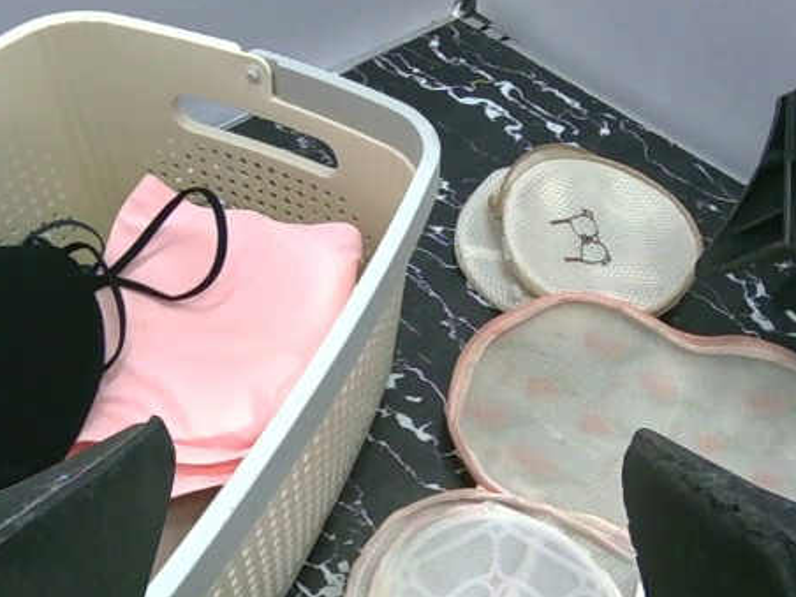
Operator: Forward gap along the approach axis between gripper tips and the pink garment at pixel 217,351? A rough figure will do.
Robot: 16 cm
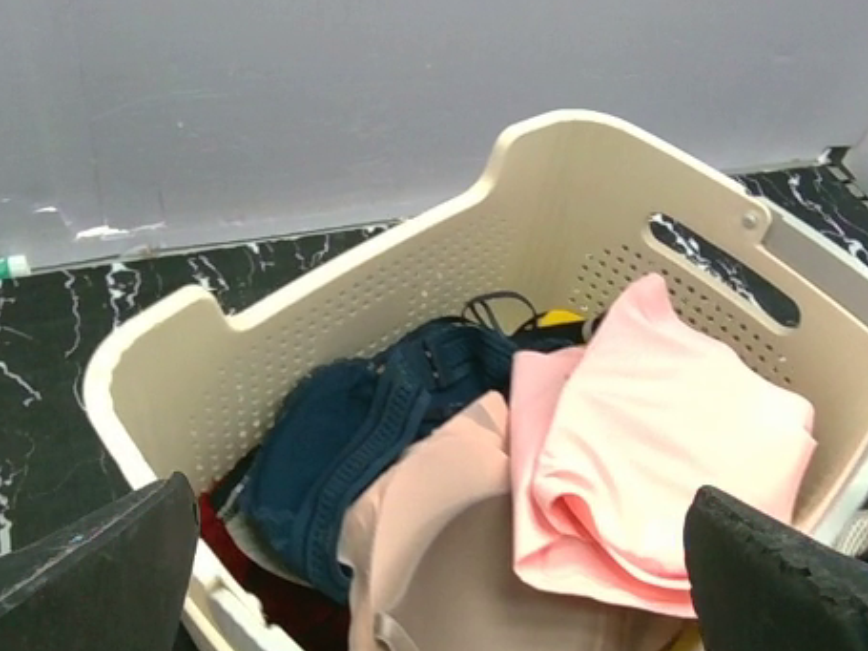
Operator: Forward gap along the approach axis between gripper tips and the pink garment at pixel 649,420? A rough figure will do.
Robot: 18 cm
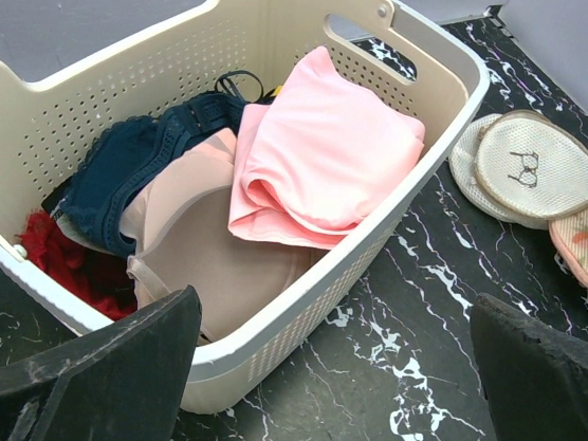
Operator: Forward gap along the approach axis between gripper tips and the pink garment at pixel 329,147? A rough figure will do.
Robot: 23 cm
